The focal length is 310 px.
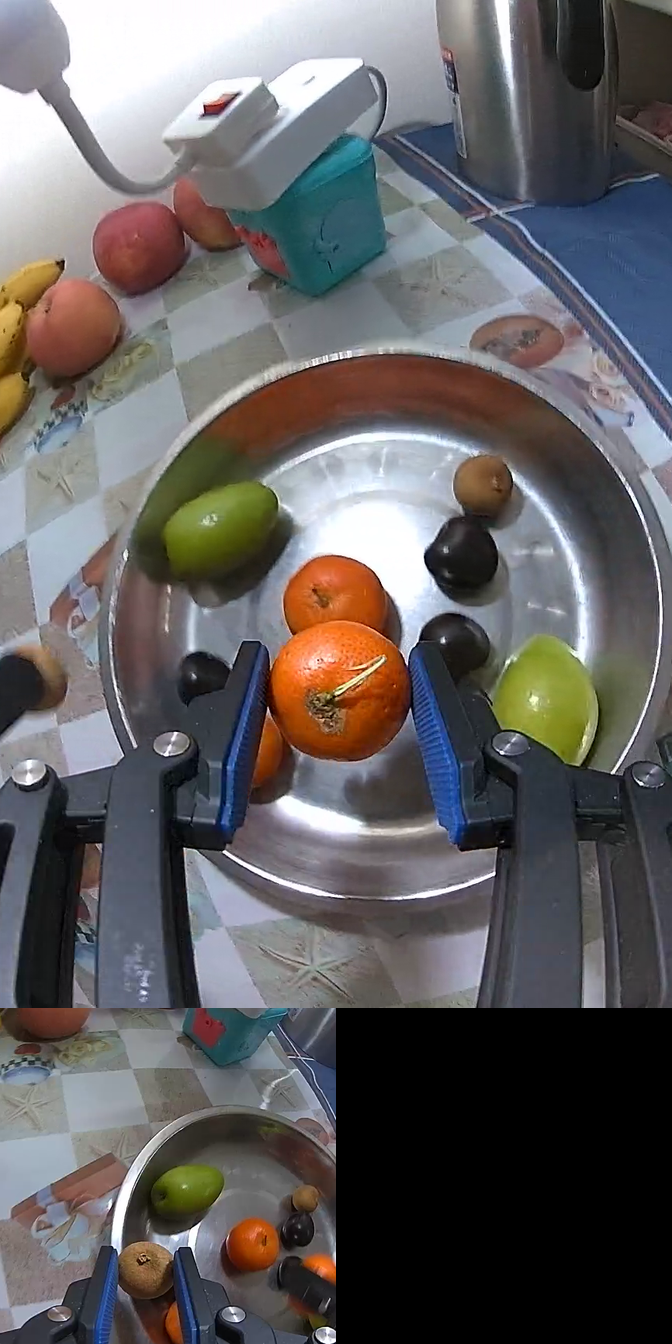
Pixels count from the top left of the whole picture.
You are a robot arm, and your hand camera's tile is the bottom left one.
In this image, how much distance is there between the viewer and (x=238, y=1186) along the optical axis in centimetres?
26.2

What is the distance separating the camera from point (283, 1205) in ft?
0.879

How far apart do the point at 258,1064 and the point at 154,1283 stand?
0.999 feet

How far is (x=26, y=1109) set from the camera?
23.3 centimetres

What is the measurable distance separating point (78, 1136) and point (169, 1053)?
139 millimetres

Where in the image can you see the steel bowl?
[137, 1171]

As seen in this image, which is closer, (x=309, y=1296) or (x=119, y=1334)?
(x=309, y=1296)

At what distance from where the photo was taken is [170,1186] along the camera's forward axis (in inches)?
8.20

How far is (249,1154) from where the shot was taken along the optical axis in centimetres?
27.2

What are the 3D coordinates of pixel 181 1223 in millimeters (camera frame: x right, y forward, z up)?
(11, 233, -36)

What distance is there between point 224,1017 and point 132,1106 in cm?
12.6

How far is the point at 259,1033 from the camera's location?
0.290m

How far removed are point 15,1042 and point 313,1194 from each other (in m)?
0.319

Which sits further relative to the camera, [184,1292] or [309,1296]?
[309,1296]

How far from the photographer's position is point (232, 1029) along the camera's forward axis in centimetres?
27.2

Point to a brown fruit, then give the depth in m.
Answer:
(145, 1269), 0.123 m

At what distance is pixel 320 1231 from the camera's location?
10.48 inches

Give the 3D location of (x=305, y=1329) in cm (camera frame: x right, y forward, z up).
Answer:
(11.9, 22.3, -13.0)

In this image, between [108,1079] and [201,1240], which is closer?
[201,1240]
